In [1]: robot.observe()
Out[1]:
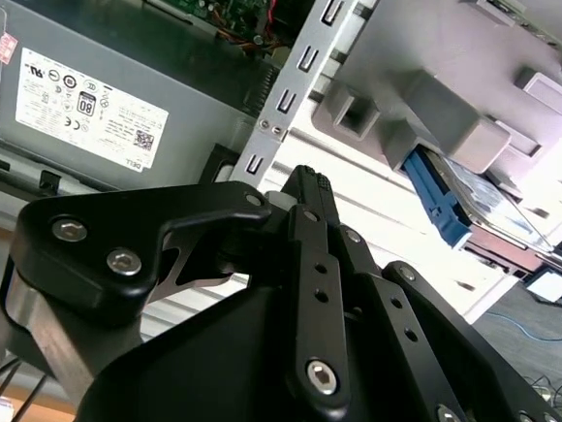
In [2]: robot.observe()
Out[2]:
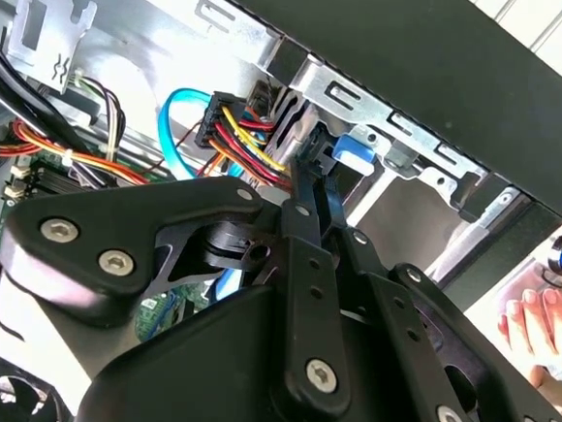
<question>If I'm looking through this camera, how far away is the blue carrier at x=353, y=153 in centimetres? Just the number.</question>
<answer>14.6</answer>
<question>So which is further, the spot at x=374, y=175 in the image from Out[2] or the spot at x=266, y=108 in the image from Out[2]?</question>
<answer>spot at x=266, y=108 in the image from Out[2]</answer>
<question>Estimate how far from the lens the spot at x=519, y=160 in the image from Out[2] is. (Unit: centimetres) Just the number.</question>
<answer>13.5</answer>
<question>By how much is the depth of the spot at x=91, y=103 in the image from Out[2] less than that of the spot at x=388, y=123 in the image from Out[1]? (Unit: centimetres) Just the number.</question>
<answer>7.6</answer>
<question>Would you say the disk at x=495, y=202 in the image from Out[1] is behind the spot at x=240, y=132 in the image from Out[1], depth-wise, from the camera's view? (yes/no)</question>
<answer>Yes.</answer>
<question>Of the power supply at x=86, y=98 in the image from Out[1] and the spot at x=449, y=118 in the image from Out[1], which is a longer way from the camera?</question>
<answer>spot at x=449, y=118 in the image from Out[1]</answer>
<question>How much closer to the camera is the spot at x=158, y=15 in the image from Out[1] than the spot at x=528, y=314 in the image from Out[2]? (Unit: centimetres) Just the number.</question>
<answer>8.5</answer>
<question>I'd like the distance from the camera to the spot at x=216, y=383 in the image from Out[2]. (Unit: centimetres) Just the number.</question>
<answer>6.2</answer>
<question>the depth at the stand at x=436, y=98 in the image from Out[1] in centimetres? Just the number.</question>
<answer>28.5</answer>
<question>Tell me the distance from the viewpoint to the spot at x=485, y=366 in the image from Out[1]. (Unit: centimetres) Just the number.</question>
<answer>8.9</answer>
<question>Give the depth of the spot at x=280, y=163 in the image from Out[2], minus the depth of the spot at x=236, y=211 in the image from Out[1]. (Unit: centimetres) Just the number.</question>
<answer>6.0</answer>
